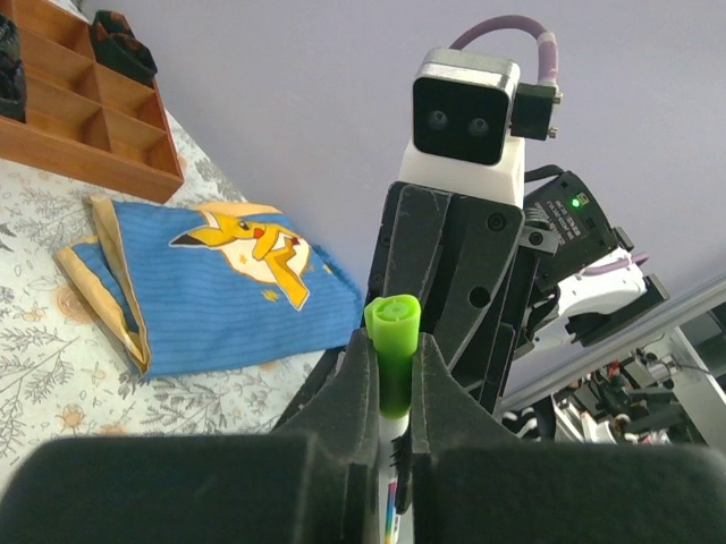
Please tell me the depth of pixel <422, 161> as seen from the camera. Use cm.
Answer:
22.6
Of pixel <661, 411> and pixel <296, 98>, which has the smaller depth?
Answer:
pixel <296, 98>
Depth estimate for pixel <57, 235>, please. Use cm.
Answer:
52.7
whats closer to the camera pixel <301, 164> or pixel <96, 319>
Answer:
pixel <96, 319>
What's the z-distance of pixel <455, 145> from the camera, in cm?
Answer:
21.6
